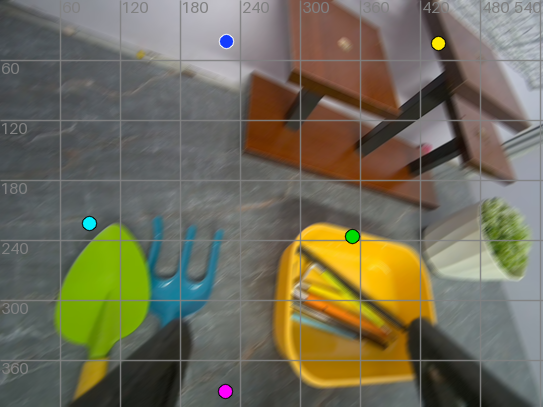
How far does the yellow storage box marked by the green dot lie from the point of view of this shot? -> About 30.8 cm
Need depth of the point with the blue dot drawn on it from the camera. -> About 35.0 cm
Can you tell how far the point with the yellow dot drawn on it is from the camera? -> About 23.8 cm
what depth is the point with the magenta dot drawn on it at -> About 25.3 cm
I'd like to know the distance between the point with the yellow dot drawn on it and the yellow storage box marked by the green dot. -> About 23.7 cm
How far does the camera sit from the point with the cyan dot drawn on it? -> About 25.8 cm
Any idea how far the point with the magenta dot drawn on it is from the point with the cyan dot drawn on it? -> About 22.0 cm
